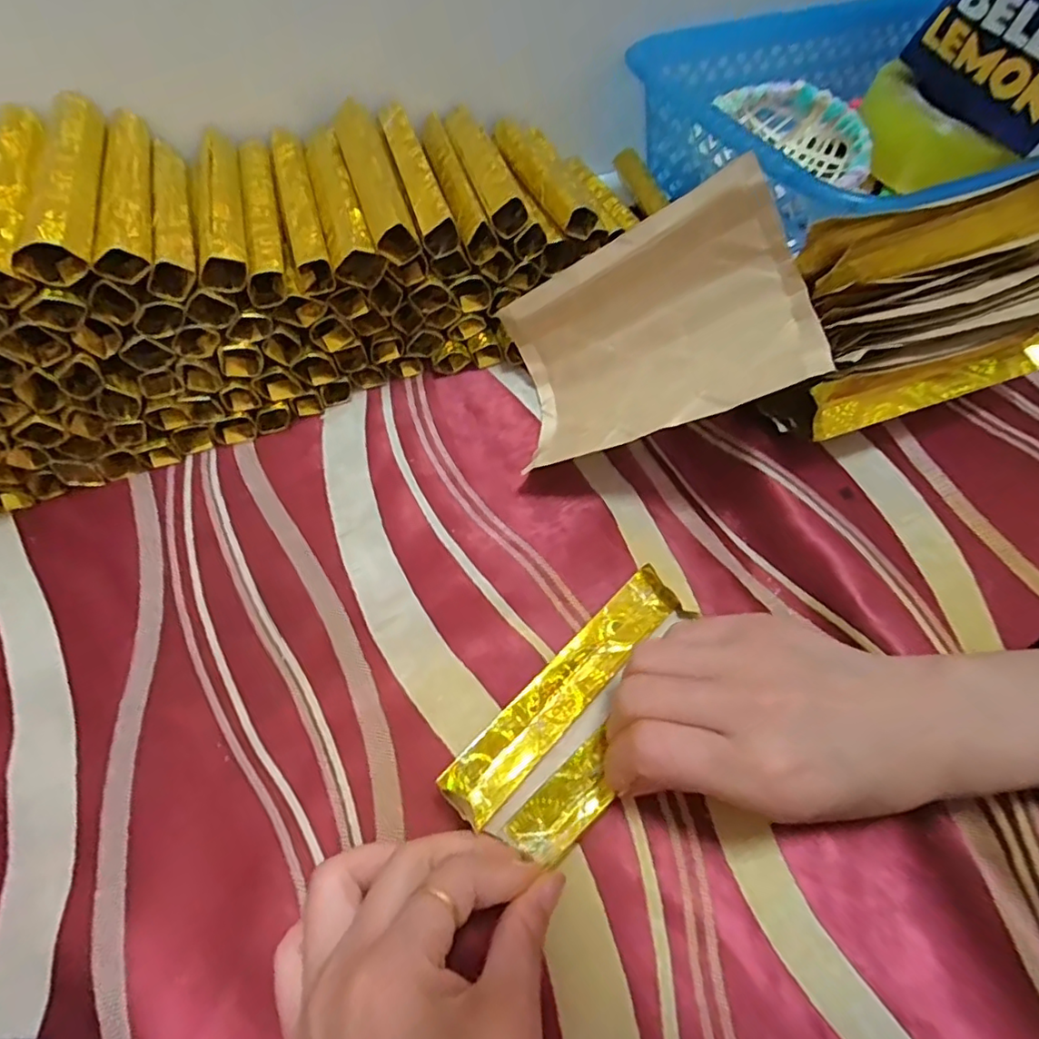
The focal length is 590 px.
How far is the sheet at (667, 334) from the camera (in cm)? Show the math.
Endpoints: (523, 473), (832, 357)
Real size ≈ 16.4 cm
Size in the image = √((832 - 523)² + (473 - 357)²) = 330 px
Distance = focal length · real size / size in the image = 590 · 16.4 / 330 = 29.3 cm
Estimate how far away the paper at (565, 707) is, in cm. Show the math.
Endpoints: (687, 612), (476, 832)
Real size ≈ 13.2 cm
Size in the image = √((687 - 476)² + (832 - 612)²) = 305 px
Distance = focal length · real size / size in the image = 590 · 13.2 / 305 = 25.5 cm
